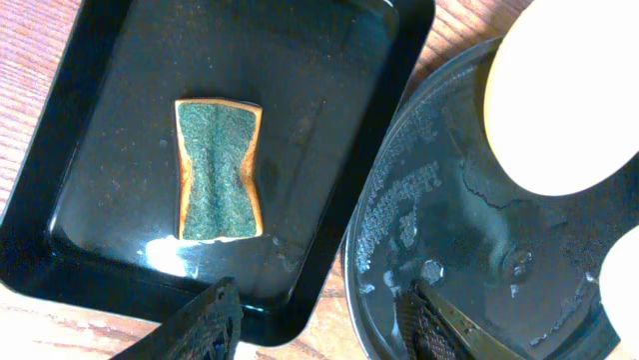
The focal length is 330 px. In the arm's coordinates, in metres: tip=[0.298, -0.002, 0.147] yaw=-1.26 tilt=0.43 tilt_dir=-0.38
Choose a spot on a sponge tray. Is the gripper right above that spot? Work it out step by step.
Sponge tray: at (329, 119)
Spot straight below the gripper: (262, 200)
Gap right in the picture: about 0.051 m
Gap up in the picture: about 0.059 m
Picture right, in the arm's axes = (cos(yaw), sin(yaw)) = (cos(-1.26), sin(-1.26)) = (0.306, -0.952)
Picture up, in the arm's axes = (-sin(yaw), cos(yaw)) = (0.952, 0.306)
Move = gap right * picture right + gap up * picture up = 0.051 * (0.306, -0.952) + 0.059 * (0.952, 0.306) = (0.072, -0.030) m
Target = tip + move = (0.298, -0.002) + (0.072, -0.030) = (0.370, -0.032) m
Length of the move = sqrt(0.072^2 + (-0.030)^2) = 0.078 m
Lined up (within 0.02 m)? 0.078 >= 0.02, so no
